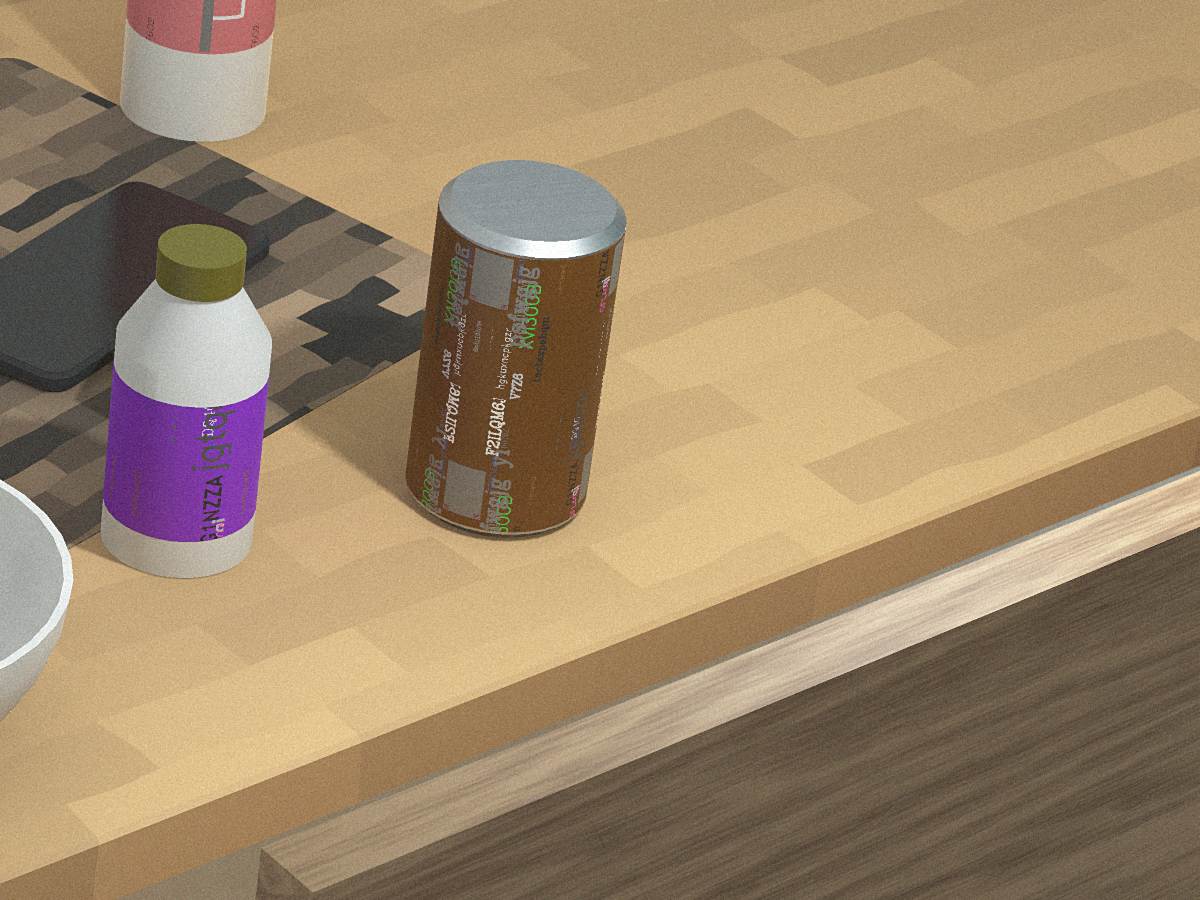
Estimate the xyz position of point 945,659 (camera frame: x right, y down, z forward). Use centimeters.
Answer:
(9.1, 5.5, 116.9)

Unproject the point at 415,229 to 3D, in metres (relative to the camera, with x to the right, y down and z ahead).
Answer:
(-0.073, -0.088, 1.774)

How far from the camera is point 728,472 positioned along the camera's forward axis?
164.8cm

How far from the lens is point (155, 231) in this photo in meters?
1.729

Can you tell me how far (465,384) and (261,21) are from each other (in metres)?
0.296

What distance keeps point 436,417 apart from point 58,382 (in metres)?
0.153

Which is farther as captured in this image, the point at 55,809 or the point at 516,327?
the point at 516,327

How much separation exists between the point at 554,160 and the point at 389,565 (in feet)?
1.045

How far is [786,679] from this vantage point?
1134 mm

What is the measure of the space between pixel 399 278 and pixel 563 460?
0.611ft

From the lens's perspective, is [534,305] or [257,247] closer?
[534,305]

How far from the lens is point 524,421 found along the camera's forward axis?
5.124 feet

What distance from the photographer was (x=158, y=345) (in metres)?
1.502

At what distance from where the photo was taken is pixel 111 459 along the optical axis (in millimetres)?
1536

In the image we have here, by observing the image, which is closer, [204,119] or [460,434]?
[460,434]

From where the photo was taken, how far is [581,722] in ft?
3.632

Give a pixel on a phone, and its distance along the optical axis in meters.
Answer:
(91, 281), 1.690 meters

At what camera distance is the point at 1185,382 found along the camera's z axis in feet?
5.733
